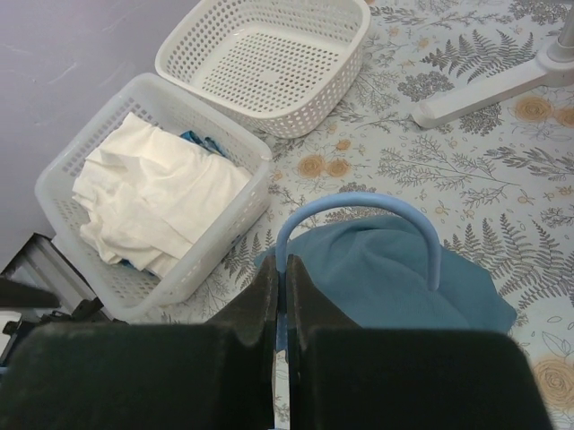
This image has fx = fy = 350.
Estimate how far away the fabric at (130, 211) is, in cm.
51.5
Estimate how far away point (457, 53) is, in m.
0.507
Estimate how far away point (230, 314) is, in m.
0.084
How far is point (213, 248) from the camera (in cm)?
43.6
